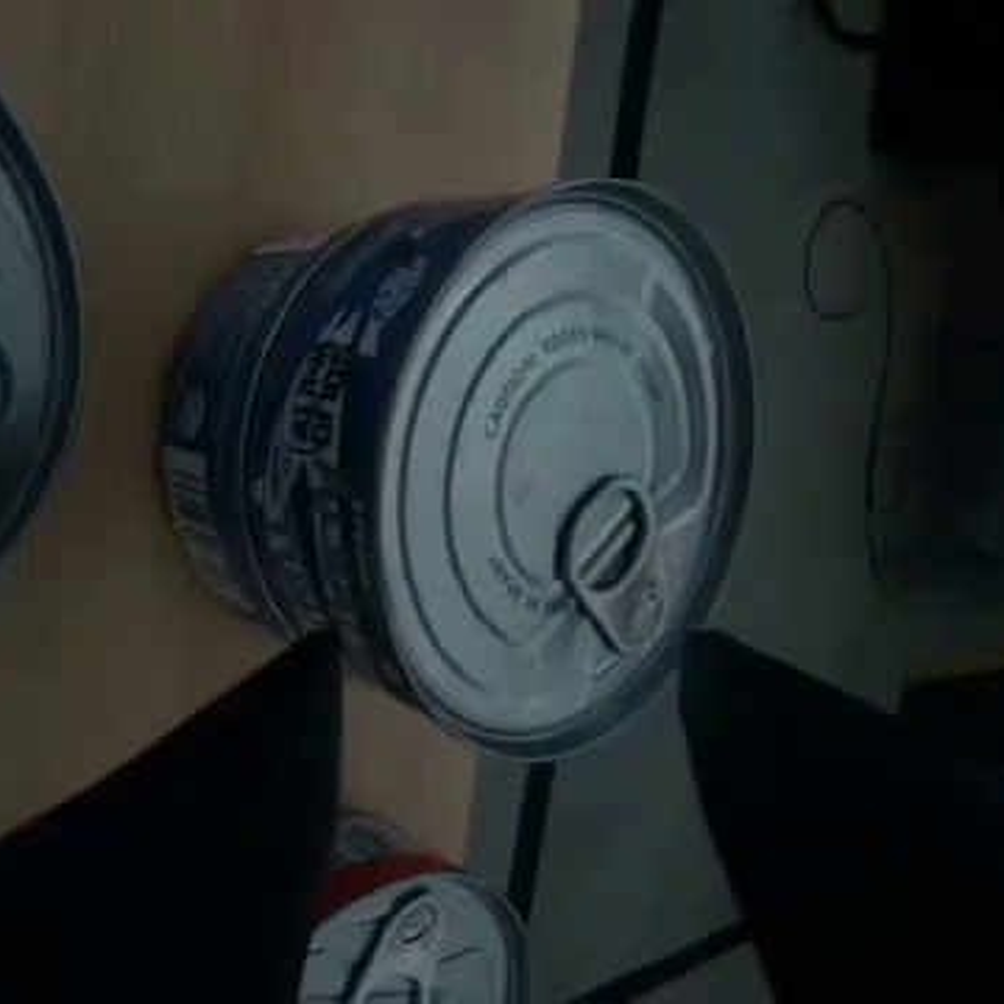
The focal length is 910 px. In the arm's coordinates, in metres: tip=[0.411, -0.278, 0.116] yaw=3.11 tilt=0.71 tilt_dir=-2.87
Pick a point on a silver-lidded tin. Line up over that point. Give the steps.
Silver-lidded tin: pixel (483, 442)
Where the gripper would land: (424, 627)
Gap right in the image ≈ 0.010 m
Gap up in the image ≈ 0.024 m
Image right, in the arm's axes = (cos(yaw), sin(yaw)) = (cos(3.11), sin(3.11)) = (-1.000, 0.032)
Image up, in the arm's axes = (-sin(yaw), cos(yaw)) = (-0.032, -1.000)
Move = gap right × image right + gap up × image up = 0.010 × (-1.000, 0.032) + 0.024 × (-0.032, -1.000) = (-0.011, -0.024) m
Goal = tip + move = (0.411, -0.278) + (-0.011, -0.024) = (0.400, -0.302) m
Distance to move = √((-0.011)² + (-0.024)²) = 0.026 m
Lined up before moving (within 0.02 m)? 0.026 ≥ 0.02, so no
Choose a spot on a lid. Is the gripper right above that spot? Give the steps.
Lid: pixel (564, 469)
Where the gripper would land: (424, 627)
Gap right in the image ≈ 0.026 m
Gap up in the image ≈ 0.020 m
Image right, in the arm's axes = (cos(yaw), sin(yaw)) = (cos(3.11), sin(3.11)) = (-1.000, 0.032)
Image up, in the arm's axes = (-sin(yaw), cos(yaw)) = (-0.032, -1.000)
Move = gap right × image right + gap up × image up = 0.026 × (-1.000, 0.032) + 0.020 × (-0.032, -1.000) = (-0.027, -0.019) m
Goal = tip + move = (0.411, -0.278) + (-0.027, -0.019) = (0.384, -0.297) m
Distance to move = √((-0.027)² + (-0.019)²) = 0.033 m
Lined up (within 0.02 m)? 0.033 ≥ 0.02, so no
